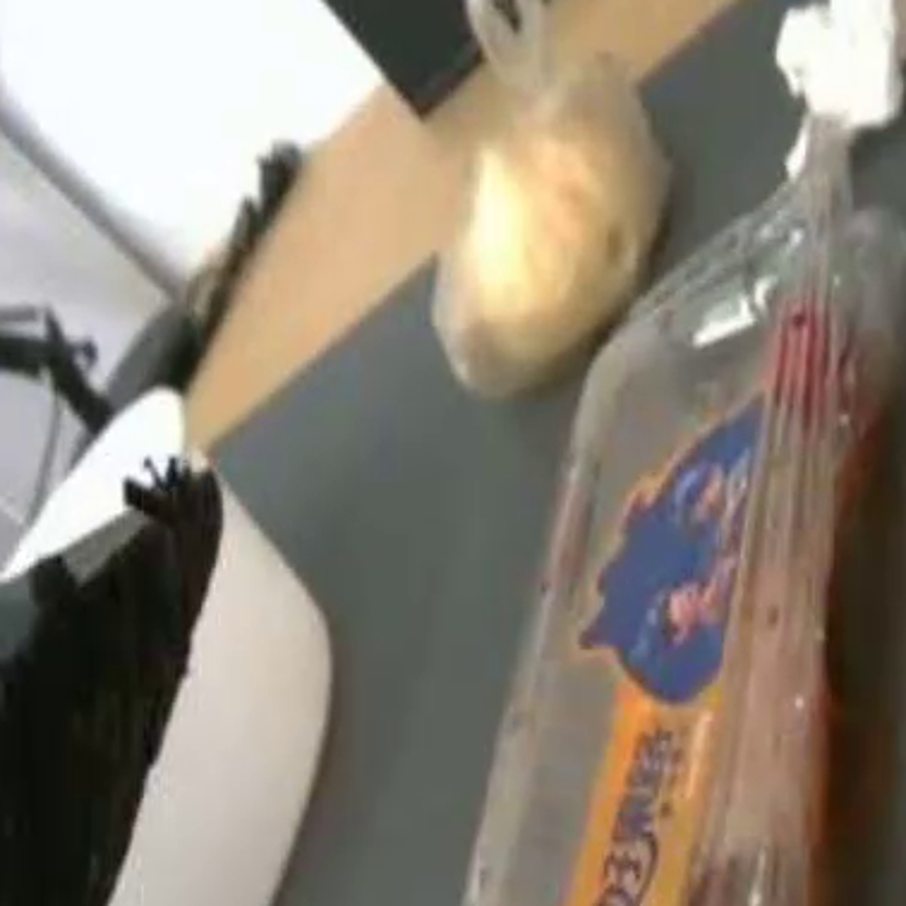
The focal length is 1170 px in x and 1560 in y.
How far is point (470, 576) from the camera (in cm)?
40.1
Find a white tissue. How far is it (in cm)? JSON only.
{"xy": [847, 46], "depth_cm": 34.2}
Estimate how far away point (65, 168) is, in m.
1.030
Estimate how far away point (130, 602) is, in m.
0.101
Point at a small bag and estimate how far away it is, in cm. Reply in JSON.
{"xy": [569, 190], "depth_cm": 40.1}
